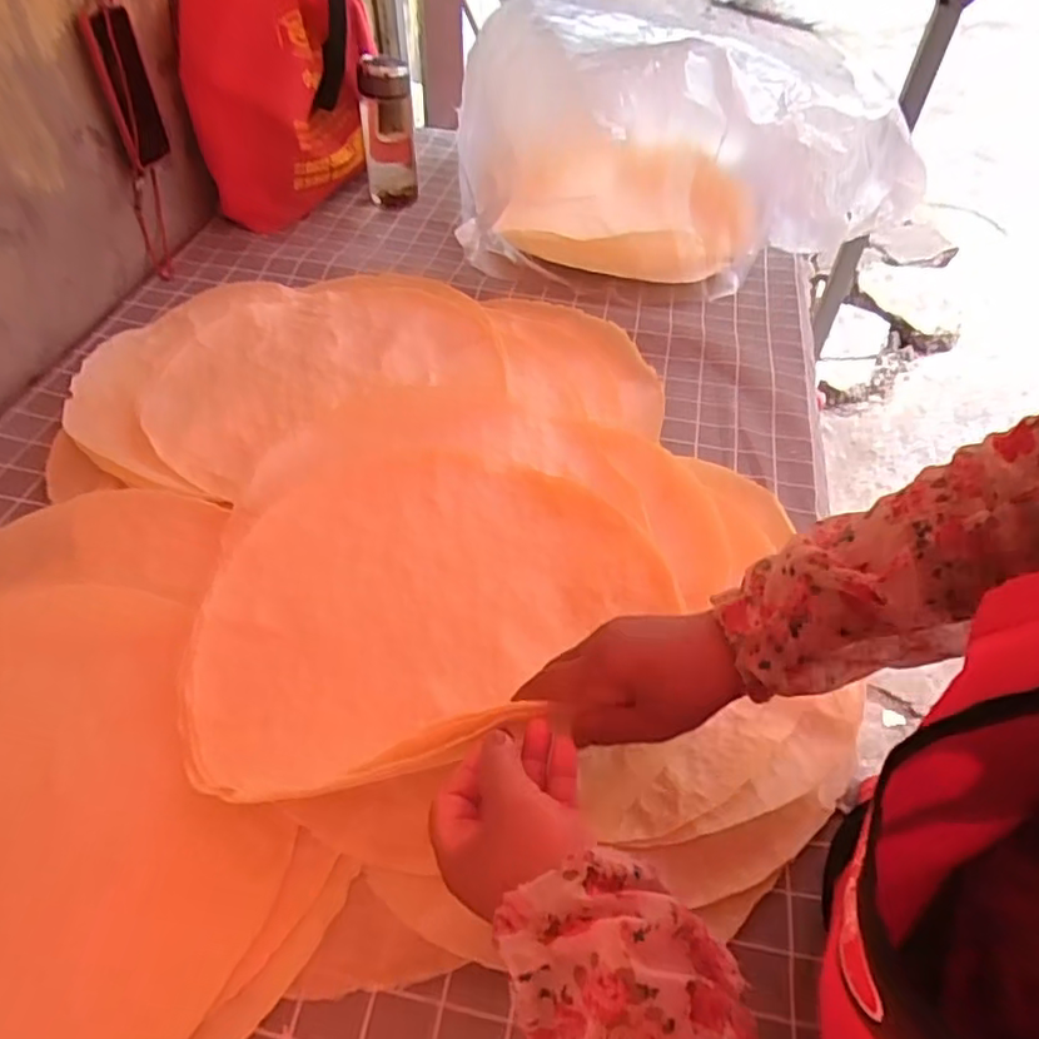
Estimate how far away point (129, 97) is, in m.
0.855
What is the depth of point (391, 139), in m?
0.988
